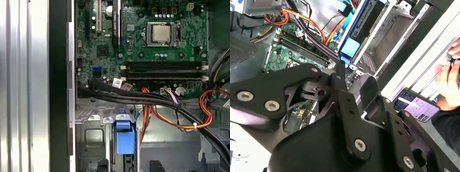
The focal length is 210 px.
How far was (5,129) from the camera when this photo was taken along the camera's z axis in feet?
1.326

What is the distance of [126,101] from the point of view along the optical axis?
1.044 ft

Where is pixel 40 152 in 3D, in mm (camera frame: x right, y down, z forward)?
(-143, 128, 404)

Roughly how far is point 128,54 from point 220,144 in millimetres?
211

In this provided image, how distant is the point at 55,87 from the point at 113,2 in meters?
0.171

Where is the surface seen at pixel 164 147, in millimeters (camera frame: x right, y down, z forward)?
(96, 120, 408)

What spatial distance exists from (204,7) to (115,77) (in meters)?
0.215

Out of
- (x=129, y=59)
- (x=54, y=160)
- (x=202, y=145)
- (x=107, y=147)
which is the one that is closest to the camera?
(x=54, y=160)

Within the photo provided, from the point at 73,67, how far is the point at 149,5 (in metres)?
0.228

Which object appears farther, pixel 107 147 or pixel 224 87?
pixel 224 87

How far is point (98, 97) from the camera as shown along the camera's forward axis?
0.331 m

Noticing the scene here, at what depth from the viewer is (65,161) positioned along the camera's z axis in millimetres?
233

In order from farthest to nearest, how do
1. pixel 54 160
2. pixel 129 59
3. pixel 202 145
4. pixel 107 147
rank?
pixel 129 59 > pixel 202 145 > pixel 107 147 > pixel 54 160

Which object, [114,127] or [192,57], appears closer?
[114,127]

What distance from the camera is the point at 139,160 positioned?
26.2cm

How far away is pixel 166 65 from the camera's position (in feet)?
1.265

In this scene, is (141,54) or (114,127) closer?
(114,127)

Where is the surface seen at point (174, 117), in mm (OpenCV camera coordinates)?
(117, 62, 410)

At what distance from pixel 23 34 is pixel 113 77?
0.626 ft

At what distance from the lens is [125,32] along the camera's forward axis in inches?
15.31

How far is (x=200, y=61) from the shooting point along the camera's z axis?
0.389 meters

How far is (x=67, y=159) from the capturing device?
23.5 cm

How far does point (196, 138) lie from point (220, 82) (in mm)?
118
